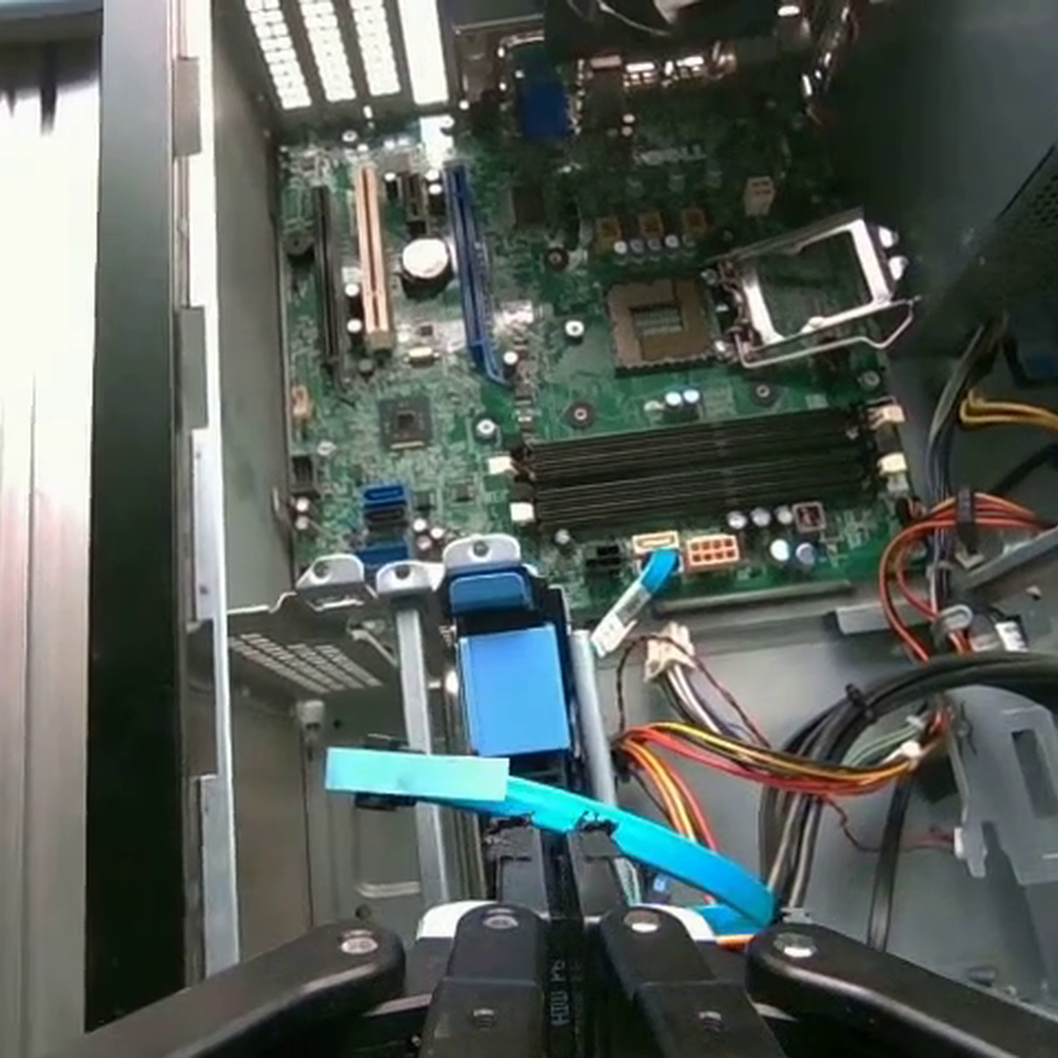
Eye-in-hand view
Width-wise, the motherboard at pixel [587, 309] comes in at 25 centimetres.
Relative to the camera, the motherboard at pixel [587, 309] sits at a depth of 37 centimetres.
